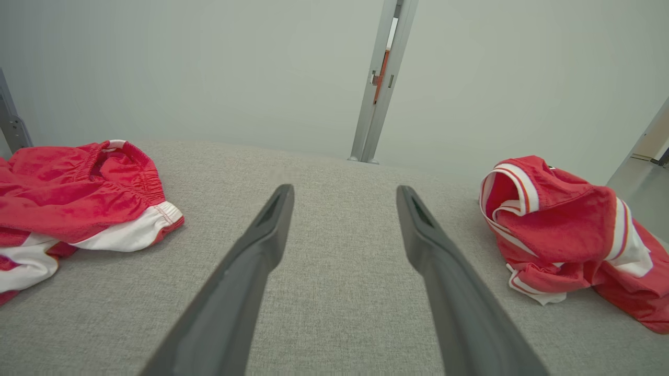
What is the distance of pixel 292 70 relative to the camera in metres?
0.685

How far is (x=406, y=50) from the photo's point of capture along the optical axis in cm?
67.7

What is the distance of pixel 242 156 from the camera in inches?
16.61

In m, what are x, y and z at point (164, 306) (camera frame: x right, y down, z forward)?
(-0.131, 0.098, 0.192)

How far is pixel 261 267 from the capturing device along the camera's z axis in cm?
7.2

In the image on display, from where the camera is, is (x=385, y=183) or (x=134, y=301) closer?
(x=134, y=301)

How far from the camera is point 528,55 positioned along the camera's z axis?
2.291 ft

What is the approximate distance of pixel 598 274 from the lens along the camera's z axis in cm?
25.3

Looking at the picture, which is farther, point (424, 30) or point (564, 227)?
point (424, 30)

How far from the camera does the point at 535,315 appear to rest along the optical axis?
0.241m

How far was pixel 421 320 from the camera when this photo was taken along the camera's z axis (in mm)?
218

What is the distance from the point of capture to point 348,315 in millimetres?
211

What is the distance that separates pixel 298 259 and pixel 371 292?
0.075m

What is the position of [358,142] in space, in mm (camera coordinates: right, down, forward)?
(75, -117, 797)

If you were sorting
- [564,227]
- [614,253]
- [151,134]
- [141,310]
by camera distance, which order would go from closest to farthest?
[141,310] < [614,253] < [564,227] < [151,134]

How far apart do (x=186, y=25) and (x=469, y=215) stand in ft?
2.487

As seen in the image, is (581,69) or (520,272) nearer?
(520,272)

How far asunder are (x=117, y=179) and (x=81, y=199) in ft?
0.223

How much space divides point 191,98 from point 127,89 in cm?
17.6

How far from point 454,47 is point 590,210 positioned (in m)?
0.597

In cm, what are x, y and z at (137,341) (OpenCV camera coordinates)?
(-13.7, 11.3, 17.0)

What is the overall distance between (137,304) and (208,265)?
57 millimetres

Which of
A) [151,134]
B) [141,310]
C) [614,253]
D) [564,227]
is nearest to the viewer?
[141,310]
